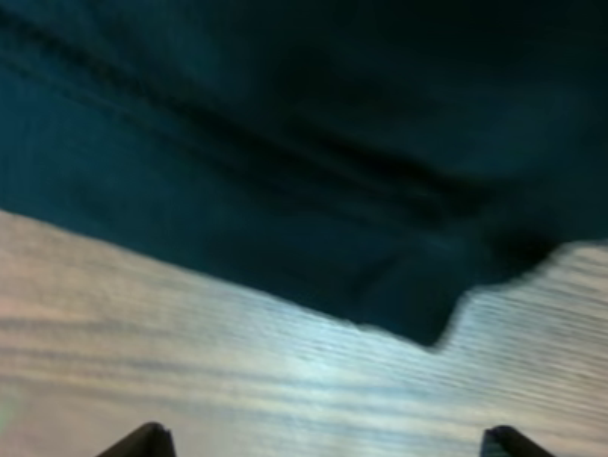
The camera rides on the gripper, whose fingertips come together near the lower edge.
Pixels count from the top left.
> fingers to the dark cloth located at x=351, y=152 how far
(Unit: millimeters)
66 mm, roughly.
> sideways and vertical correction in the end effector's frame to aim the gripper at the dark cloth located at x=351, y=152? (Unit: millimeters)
The gripper should go 6 mm right and 48 mm up.
